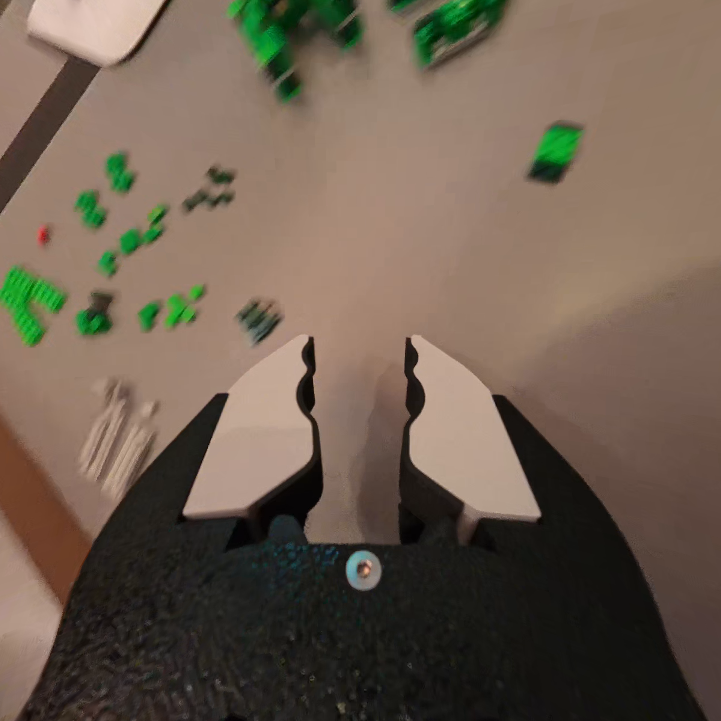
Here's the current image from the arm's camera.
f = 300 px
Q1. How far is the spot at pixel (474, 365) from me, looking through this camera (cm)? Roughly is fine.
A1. Depth: 16cm.

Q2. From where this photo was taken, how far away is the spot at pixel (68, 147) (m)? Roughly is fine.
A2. Roughly 0.26m.

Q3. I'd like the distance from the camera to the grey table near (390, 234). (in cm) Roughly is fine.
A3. Around 18cm.

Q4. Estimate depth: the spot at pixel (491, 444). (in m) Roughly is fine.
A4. Depth: 0.08m.

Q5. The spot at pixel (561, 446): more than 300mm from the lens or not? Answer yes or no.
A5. no

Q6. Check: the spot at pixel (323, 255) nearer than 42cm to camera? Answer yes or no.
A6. yes

